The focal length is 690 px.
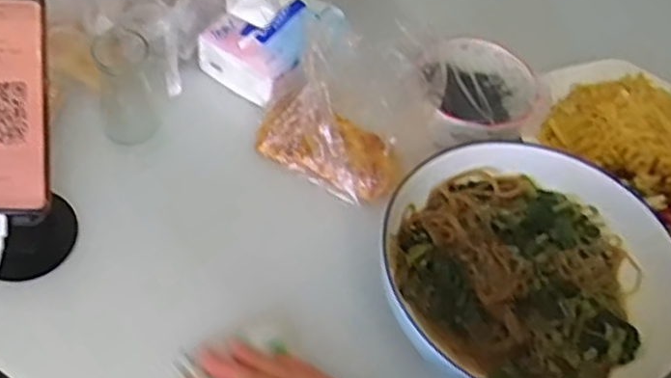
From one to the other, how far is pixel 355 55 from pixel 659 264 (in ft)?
0.97

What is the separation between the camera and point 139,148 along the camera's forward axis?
2.097 ft

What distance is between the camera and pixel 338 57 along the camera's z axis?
0.59 metres

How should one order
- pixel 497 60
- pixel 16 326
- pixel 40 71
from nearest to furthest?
1. pixel 40 71
2. pixel 16 326
3. pixel 497 60

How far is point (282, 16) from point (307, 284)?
0.859 feet

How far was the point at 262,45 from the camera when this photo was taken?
0.66m

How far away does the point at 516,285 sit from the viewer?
576 mm

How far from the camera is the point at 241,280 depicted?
63.5 cm

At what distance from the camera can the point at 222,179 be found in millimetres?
648

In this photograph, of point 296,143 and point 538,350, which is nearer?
point 538,350

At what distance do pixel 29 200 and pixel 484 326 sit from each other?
0.36 metres

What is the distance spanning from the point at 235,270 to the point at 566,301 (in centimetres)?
27.9

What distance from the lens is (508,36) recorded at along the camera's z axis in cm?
88.2

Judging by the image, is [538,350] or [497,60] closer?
[538,350]

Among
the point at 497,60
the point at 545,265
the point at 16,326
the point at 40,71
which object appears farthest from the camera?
the point at 497,60

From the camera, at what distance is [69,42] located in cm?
62.8

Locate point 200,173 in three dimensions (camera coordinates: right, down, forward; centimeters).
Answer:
(-13.0, -1.5, 64.8)

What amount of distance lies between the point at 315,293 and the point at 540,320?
0.613 ft

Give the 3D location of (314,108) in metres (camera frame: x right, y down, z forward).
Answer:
(-0.021, -0.071, 0.618)

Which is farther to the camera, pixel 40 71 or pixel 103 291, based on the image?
pixel 103 291

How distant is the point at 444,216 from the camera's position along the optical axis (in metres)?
0.60

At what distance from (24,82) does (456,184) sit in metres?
0.38

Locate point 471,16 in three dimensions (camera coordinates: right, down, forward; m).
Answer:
(0.164, -0.214, 0.900)
